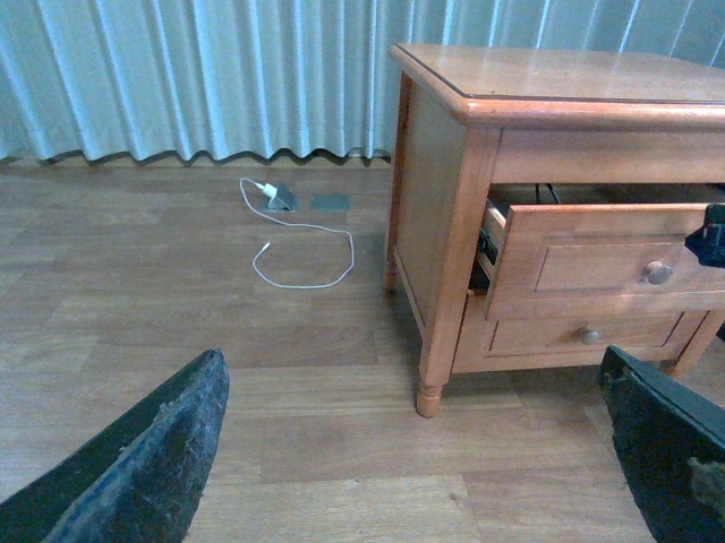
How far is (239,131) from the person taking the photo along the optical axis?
160.2 cm

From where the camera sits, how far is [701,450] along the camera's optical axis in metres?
0.071

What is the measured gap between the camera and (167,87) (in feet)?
4.809

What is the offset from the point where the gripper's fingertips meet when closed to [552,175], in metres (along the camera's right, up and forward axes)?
(0.202, 0.135, 0.397)

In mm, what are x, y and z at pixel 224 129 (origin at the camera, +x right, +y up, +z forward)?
(-484, 525, 1588)

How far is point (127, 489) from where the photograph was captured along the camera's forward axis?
0.068 metres

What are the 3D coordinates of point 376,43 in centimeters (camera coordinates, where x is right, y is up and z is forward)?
(4.8, 77.2, 147.7)

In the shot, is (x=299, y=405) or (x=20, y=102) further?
(x=20, y=102)

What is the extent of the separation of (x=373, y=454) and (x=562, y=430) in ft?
1.029

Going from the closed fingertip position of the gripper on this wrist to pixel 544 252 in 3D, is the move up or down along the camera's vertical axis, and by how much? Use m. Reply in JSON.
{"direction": "up", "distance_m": 0.052}

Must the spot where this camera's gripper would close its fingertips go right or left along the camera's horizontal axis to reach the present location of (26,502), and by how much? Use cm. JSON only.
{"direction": "left", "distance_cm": 5.4}

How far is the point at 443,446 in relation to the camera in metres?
0.699

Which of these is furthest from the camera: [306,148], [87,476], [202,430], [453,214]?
[306,148]

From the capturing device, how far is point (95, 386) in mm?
777

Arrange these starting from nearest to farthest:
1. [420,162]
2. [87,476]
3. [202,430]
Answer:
1. [87,476]
2. [202,430]
3. [420,162]

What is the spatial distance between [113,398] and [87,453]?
2.635 feet

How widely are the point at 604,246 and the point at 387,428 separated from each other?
0.416 metres

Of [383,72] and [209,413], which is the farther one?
[383,72]

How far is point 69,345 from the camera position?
857 mm

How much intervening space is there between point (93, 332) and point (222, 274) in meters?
0.295

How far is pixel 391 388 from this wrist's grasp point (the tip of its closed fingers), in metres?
0.716

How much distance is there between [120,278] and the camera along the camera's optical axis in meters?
1.042

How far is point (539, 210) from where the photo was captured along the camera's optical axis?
0.510 metres

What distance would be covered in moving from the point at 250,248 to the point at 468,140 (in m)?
0.822

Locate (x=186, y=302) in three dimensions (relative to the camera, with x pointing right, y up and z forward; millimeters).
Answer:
(-382, -53, 980)

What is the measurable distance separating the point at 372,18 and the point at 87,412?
1.346m
